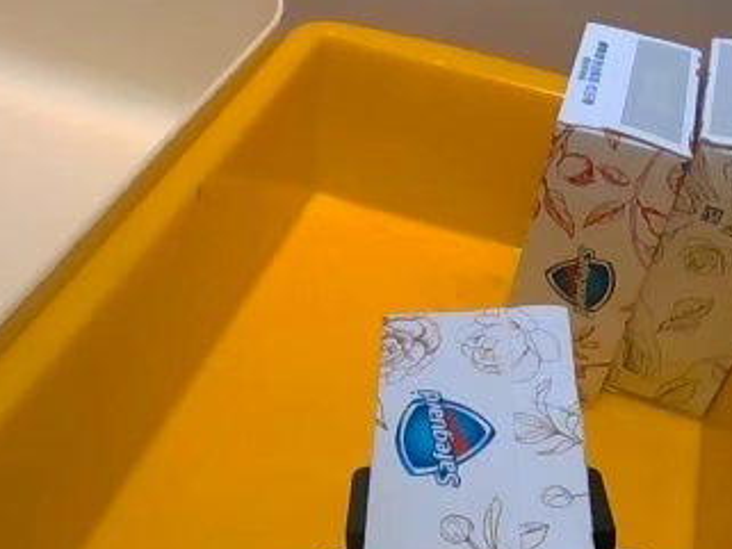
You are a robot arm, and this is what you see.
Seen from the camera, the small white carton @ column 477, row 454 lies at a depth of 14.6cm.
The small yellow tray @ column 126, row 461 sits 24.9cm from the camera.
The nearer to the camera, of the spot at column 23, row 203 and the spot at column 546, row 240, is the spot at column 546, row 240.
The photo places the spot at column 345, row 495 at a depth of 25.9cm.
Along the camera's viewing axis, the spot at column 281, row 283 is 32.0cm out.
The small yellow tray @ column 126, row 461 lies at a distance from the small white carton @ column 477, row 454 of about 13.5cm.
